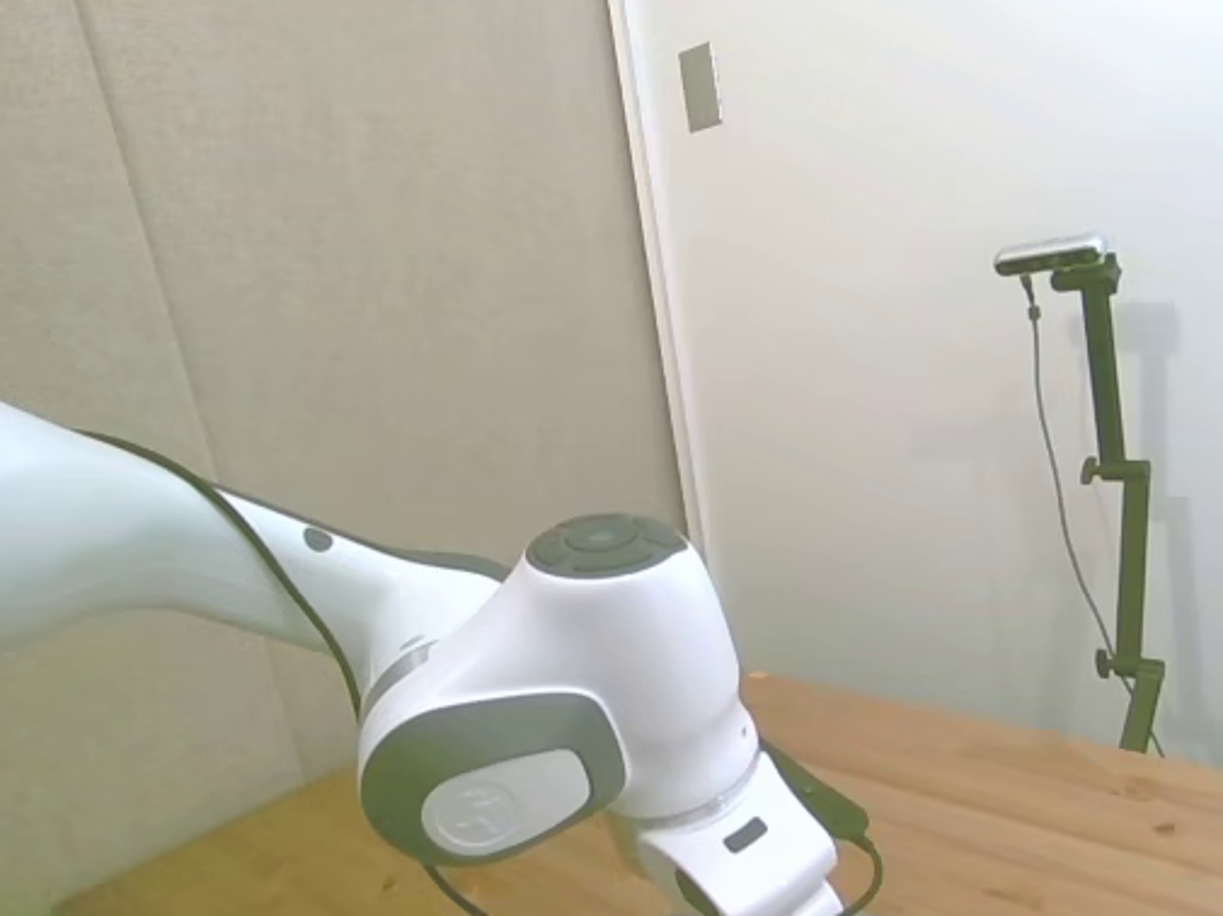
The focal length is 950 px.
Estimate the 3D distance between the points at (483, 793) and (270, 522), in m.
0.173
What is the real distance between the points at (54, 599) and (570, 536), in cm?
19.4
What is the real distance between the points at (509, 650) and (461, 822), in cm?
7.4
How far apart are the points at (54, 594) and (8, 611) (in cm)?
1.8
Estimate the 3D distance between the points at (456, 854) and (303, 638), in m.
0.148
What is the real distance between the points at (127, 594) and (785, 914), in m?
0.323
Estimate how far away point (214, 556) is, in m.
0.436
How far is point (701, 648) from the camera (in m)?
0.428
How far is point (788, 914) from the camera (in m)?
0.443
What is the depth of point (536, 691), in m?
0.403
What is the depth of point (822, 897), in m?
0.450
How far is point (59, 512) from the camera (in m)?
0.340
